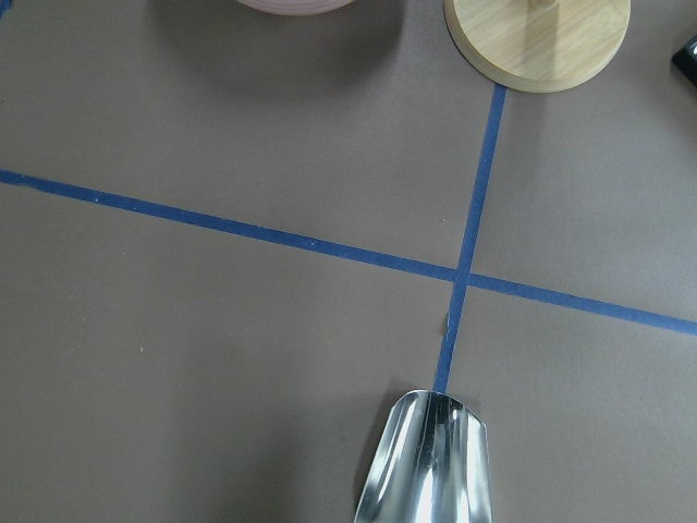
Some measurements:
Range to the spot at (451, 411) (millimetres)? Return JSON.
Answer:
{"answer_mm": 373}
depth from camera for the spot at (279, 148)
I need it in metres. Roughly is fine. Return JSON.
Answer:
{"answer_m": 0.40}
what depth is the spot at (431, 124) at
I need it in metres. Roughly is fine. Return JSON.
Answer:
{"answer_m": 0.40}
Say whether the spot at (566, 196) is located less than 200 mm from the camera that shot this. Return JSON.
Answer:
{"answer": false}
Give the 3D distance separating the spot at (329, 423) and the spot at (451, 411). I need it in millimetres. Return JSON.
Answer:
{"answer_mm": 91}
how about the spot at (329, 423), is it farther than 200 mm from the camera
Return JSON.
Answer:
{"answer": true}
